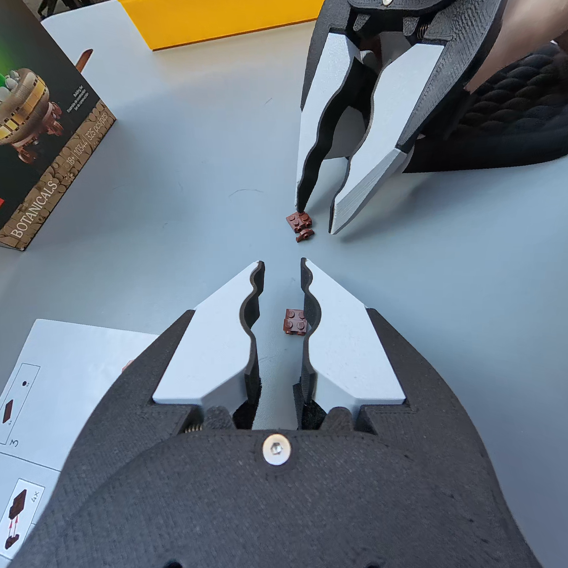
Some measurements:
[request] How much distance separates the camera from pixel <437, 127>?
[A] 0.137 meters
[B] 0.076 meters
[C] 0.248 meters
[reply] A
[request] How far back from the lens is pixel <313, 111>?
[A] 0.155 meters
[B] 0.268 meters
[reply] A
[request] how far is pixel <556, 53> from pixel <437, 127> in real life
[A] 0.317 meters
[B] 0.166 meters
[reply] B
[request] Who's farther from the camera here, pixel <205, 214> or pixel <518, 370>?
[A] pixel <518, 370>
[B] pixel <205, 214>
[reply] B
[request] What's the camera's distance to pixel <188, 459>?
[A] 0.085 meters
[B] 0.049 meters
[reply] B
